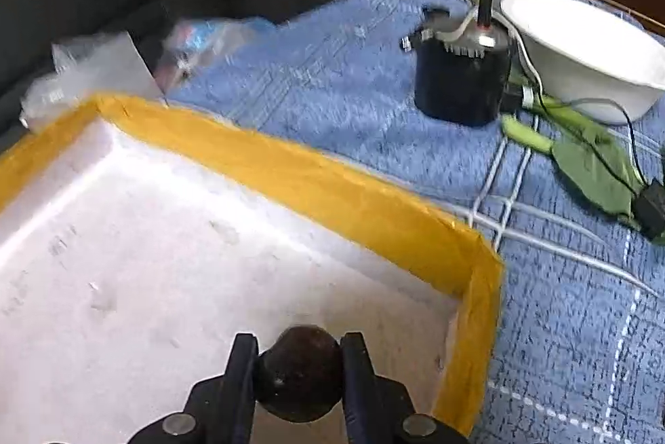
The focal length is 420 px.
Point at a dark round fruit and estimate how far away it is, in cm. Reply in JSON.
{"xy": [301, 382], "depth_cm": 10.3}
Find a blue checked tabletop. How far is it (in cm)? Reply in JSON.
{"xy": [606, 311], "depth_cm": 14.4}
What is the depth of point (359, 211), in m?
0.16
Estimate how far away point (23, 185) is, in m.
0.19
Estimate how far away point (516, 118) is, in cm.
22.1
